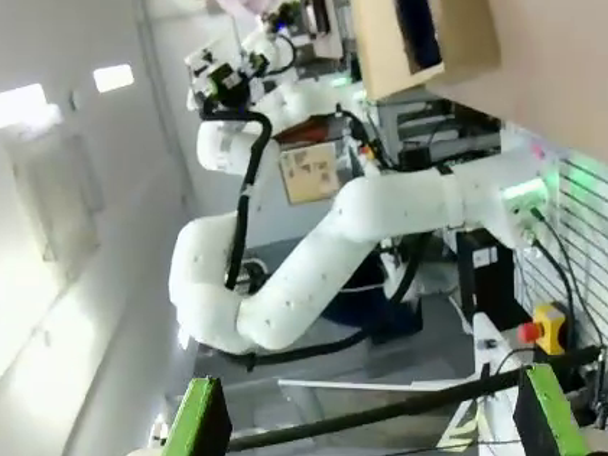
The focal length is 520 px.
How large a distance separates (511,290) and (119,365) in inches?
102.24

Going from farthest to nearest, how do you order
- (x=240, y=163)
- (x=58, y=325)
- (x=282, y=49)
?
1. (x=58, y=325)
2. (x=282, y=49)
3. (x=240, y=163)

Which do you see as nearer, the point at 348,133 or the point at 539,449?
the point at 539,449

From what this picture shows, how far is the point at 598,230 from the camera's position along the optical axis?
2.443ft

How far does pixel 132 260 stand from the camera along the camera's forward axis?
13.740ft

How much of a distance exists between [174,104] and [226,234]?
18.660 feet

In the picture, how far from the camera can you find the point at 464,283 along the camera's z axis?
8.001 ft

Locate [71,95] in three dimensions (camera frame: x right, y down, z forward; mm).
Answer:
(-1720, -979, 3564)

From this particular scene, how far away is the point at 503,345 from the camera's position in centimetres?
102.6

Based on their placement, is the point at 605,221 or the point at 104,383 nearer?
the point at 605,221

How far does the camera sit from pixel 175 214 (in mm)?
5751

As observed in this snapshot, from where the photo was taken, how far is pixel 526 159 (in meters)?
0.906

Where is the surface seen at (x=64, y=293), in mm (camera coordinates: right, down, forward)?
(-1443, 380, 2934)

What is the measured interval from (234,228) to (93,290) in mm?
2598

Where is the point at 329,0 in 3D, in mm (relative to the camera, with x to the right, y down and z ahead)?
(102, -994, 2163)

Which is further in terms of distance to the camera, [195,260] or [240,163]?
[240,163]

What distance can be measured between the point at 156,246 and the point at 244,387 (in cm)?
160.2

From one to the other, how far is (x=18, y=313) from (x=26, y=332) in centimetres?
10.9

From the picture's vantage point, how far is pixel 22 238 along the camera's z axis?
2.585m

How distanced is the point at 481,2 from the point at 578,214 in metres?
0.389

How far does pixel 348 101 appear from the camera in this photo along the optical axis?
7.835 ft

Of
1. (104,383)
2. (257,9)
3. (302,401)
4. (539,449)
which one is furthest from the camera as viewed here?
(257,9)

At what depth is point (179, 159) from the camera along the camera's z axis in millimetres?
6500
